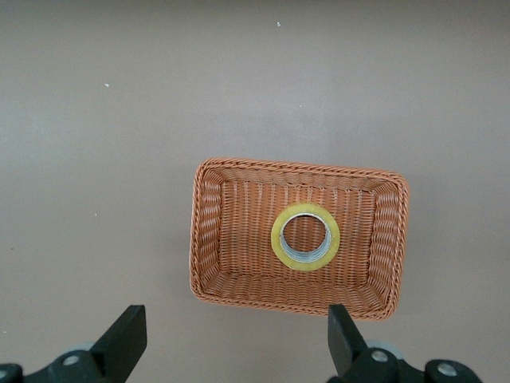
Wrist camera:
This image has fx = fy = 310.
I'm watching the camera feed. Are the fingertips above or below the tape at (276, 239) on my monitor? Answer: Below
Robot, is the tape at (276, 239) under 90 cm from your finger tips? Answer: Yes
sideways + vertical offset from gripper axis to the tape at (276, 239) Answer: Right by 4.0 cm and down by 4.0 cm
